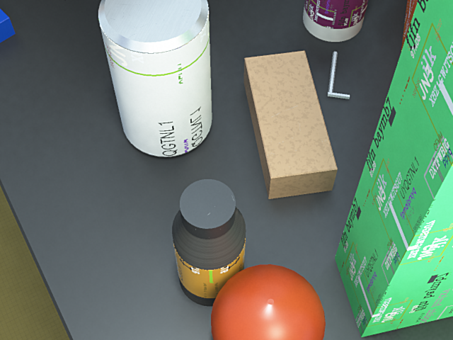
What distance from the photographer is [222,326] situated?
1.288ft

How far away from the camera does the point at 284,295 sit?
0.39 m

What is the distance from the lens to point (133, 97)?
0.45 meters

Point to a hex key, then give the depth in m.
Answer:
[333, 78], 0.543 m

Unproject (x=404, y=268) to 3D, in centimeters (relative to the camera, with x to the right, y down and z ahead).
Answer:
(8.8, 4.9, 35.1)

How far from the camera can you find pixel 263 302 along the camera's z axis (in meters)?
0.38

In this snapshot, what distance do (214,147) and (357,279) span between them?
0.494 ft

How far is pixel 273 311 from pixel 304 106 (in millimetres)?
169

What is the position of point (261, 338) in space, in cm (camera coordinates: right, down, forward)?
(1.9, 9.1, 38.0)

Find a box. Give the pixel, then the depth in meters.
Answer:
[289,125], 0.488 meters

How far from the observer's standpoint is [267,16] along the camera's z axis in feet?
1.90

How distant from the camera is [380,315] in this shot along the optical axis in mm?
411

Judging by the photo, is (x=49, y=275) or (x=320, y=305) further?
(x=49, y=275)

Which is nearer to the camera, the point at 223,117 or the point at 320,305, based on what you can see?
the point at 320,305

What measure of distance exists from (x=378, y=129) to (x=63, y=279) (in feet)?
0.78

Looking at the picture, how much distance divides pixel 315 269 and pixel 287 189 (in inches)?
2.28

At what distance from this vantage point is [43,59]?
557 millimetres

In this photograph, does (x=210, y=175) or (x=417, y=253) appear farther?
(x=210, y=175)

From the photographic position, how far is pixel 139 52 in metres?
0.41
